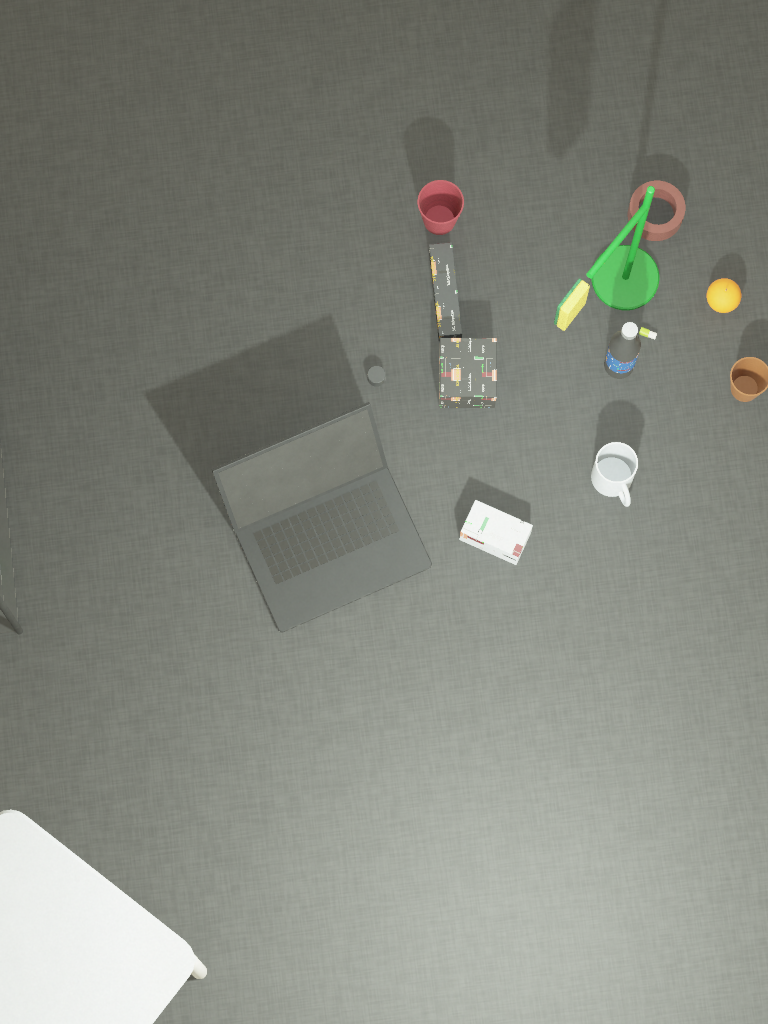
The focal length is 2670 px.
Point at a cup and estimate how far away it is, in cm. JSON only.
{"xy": [440, 206], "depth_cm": 537.6}
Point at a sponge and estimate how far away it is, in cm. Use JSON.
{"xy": [571, 304], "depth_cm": 492.2}
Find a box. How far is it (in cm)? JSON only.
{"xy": [467, 373], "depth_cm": 521.3}
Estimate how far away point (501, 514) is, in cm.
515.7
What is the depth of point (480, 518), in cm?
515.5
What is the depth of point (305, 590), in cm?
518.3
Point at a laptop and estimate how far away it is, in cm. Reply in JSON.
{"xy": [321, 518], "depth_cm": 521.5}
